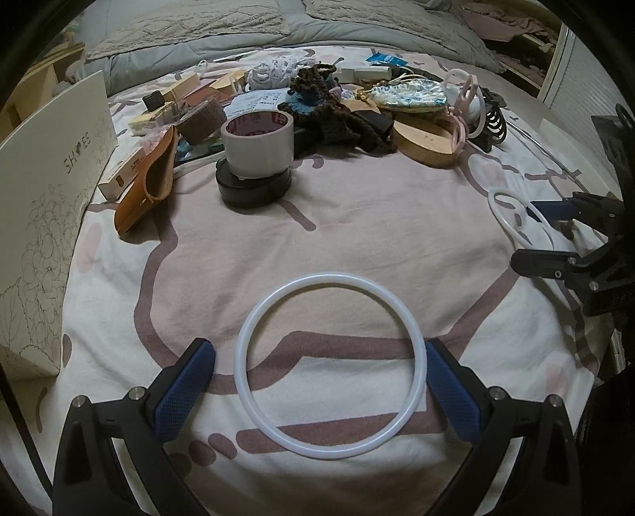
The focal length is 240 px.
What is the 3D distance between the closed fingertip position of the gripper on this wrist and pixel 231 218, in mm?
83

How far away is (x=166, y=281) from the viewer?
0.370 feet

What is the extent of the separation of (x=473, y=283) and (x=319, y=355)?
9.3cm

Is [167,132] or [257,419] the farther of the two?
[167,132]

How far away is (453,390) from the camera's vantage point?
71 mm

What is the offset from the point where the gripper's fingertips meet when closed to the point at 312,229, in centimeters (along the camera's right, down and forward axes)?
(-0.1, -5.7, 0.2)

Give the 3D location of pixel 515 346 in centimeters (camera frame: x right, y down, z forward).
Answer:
(11.0, 4.2, 9.6)

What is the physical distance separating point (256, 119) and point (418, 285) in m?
0.14

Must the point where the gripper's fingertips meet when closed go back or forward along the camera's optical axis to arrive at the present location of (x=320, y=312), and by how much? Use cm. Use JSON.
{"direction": "back", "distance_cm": 2.3}

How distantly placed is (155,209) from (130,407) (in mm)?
131

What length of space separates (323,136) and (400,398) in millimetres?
176

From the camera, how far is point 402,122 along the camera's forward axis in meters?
0.18

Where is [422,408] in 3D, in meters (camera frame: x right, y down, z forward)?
(0.046, 0.059, 0.086)

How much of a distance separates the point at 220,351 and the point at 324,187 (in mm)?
113

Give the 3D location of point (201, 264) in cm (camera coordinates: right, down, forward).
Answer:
(-6.0, -0.4, 11.9)

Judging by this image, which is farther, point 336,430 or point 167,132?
point 167,132

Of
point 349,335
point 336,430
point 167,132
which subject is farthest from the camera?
point 167,132

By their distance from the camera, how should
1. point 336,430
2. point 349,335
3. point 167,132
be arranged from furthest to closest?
point 167,132 > point 349,335 > point 336,430

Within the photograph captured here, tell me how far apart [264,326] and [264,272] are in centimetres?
2.8

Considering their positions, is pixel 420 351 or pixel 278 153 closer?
pixel 420 351

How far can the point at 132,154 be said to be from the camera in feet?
0.50

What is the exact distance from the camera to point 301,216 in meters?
0.14

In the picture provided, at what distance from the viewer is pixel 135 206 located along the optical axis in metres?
0.11

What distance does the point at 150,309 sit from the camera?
0.10 m

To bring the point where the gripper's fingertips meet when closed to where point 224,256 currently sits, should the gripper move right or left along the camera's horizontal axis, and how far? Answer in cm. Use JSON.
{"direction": "left", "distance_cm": 4.8}

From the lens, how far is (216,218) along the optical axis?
13.6cm

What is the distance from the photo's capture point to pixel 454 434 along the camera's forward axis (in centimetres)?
7.8
